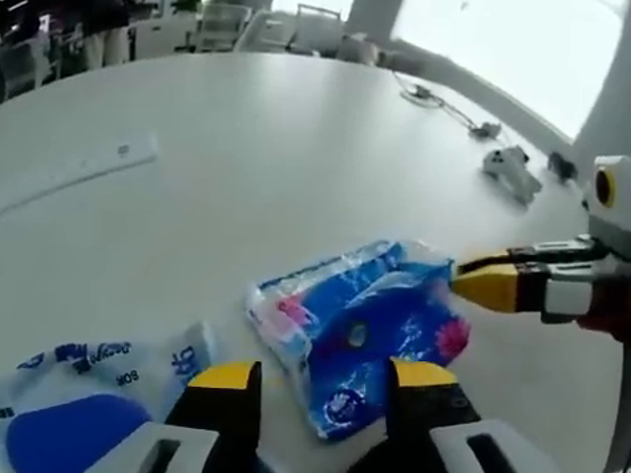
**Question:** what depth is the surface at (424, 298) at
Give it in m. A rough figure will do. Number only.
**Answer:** 0.18

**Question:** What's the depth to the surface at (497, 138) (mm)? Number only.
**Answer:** 750

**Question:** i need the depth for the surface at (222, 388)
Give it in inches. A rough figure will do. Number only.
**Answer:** 3

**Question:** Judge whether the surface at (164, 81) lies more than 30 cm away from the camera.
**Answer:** Yes

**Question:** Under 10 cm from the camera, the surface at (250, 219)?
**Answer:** No

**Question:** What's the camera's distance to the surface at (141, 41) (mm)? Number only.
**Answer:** 1799

